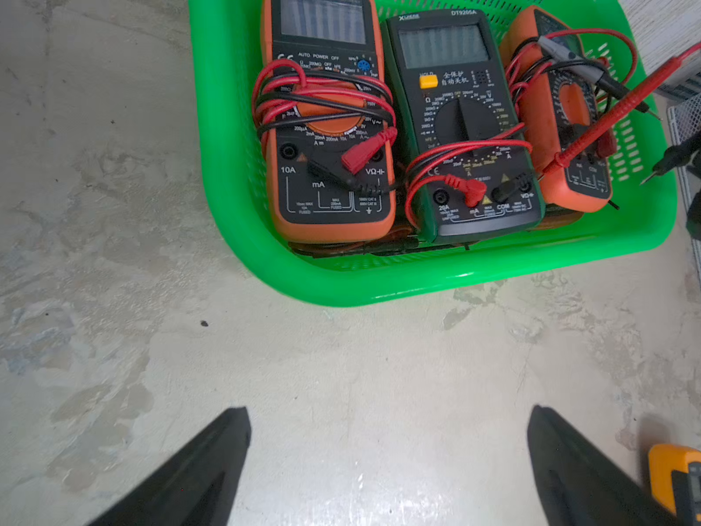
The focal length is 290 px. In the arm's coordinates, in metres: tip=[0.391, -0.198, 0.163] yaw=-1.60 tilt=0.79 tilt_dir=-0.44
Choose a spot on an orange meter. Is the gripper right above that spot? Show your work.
Orange meter: at (320, 33)
Spot straight below the gripper: (323, 373)
Offset right in the image ≈ -0.025 m
Offset up in the image ≈ 0.200 m
Image right, in the arm's axes = (cos(yaw), sin(yaw)) = (cos(-1.60), sin(-1.60)) = (-0.029, -1.000)
Image up, in the arm's axes = (-sin(yaw), cos(yaw)) = (1.000, -0.029)
Move = offset right × image right + offset up × image up = -0.025 × (-0.029, -1.000) + 0.200 × (1.000, -0.029) = (0.201, 0.019) m
Goal = tip + move = (0.391, -0.198) + (0.201, 0.019) = (0.592, -0.179) m
Length of the move = √(0.201² + 0.019²) = 0.202 m
Lined up (within 0.02 m)? 0.202 ≥ 0.02, so no
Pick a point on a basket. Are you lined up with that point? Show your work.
Basket: at (355, 280)
Spot straight below the gripper: (323, 373)
Offset right in the image ≈ -0.002 m
Offset up in the image ≈ 0.052 m
Image right, in the arm's axes = (cos(yaw), sin(yaw)) = (cos(-1.60), sin(-1.60)) = (-0.029, -1.000)
Image up, in the arm's axes = (-sin(yaw), cos(yaw)) = (1.000, -0.029)
Move = offset right × image right + offset up × image up = -0.002 × (-0.029, -1.000) + 0.052 × (1.000, -0.029) = (0.052, 0.000) m
Goal = tip + move = (0.391, -0.198) + (0.052, 0.000) = (0.443, -0.198) m
Length of the move = √(0.052² + 0.000²) = 0.052 m
Lined up (within 0.02 m)? 0.052 ≥ 0.02, so no
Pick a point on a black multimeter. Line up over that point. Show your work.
Black multimeter: at (440, 50)
Spot straight below the gripper: (323, 373)
Offset right in the image ≈ 0.056 m
Offset up in the image ≈ 0.209 m
Image right, in the arm's axes = (cos(yaw), sin(yaw)) = (cos(-1.60), sin(-1.60)) = (-0.029, -1.000)
Image up, in the arm's axes = (-sin(yaw), cos(yaw)) = (1.000, -0.029)
Move = offset right × image right + offset up × image up = 0.056 × (-0.029, -1.000) + 0.209 × (1.000, -0.029) = (0.207, -0.062) m
Goal = tip + move = (0.391, -0.198) + (0.207, -0.062) = (0.598, -0.260) m
Length of the move = √(0.207² + (-0.062)²) = 0.216 m
Lined up to begin with (within 0.02 m)? 0.216 ≥ 0.02, so no
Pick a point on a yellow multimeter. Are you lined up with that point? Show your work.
Yellow multimeter: at (680, 466)
Spot straight below the gripper: (323, 373)
Offset right in the image ≈ 0.342 m
Offset up in the image ≈ -0.093 m
Image right, in the arm's axes = (cos(yaw), sin(yaw)) = (cos(-1.60), sin(-1.60)) = (-0.029, -1.000)
Image up, in the arm's axes = (-sin(yaw), cos(yaw)) = (1.000, -0.029)
Move = offset right × image right + offset up × image up = 0.342 × (-0.029, -1.000) + (-0.093) × (1.000, -0.029) = (-0.103, -0.339) m
Goal = tip + move = (0.391, -0.198) + (-0.103, -0.339) = (0.288, -0.537) m
Length of the move = √((-0.103)² + (-0.339)²) = 0.354 m
Lined up (within 0.02 m)? 0.354 ≥ 0.02, so no
